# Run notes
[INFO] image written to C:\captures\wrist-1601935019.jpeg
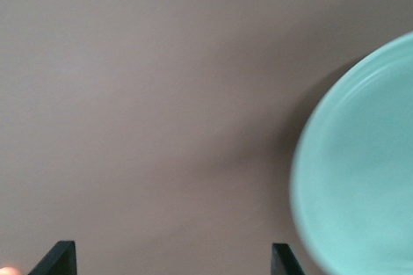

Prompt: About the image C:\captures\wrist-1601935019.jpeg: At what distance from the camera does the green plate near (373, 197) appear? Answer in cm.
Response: 25.3 cm

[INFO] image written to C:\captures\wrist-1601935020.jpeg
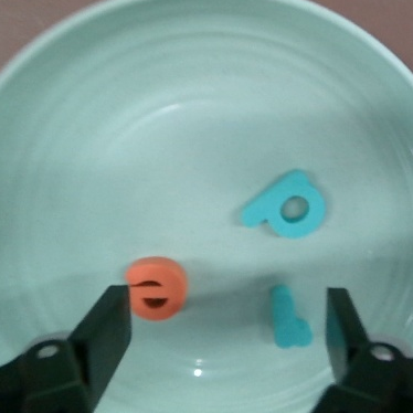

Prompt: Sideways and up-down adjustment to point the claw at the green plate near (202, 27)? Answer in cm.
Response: left by 1.0 cm and up by 10.6 cm

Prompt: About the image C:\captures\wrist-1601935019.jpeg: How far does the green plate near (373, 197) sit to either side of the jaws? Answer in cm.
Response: right by 14.2 cm

